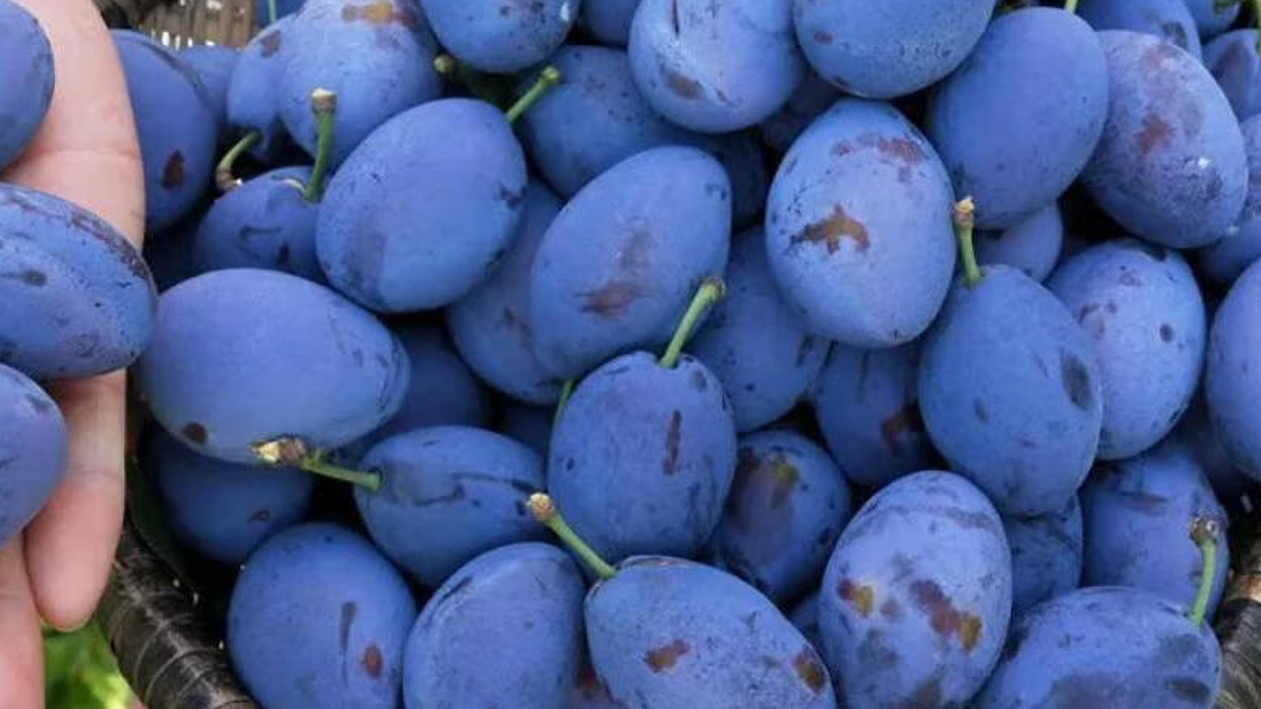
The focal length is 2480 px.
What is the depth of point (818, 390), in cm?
45.2
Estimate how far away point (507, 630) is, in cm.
40.7
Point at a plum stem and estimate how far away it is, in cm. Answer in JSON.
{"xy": [312, 461], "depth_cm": 42.1}
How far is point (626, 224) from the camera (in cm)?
42.5
